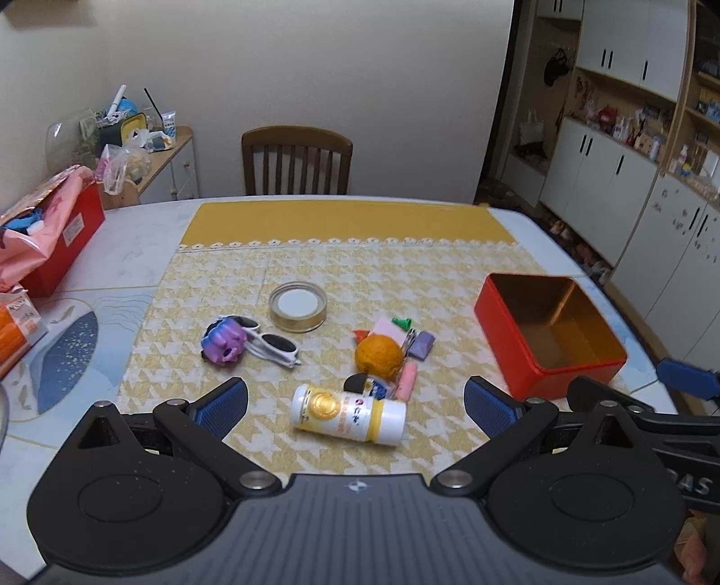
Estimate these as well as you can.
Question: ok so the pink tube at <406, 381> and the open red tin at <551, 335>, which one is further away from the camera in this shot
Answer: the open red tin

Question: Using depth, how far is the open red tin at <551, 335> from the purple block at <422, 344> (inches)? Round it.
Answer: ~9 in

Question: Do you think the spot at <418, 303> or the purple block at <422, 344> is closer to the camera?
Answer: the purple block at <422, 344>

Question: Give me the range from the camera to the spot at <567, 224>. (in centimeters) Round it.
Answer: ~224 cm

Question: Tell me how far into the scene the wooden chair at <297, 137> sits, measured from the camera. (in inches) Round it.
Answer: ~45 in

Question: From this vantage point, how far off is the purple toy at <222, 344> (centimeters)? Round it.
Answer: ~34 cm

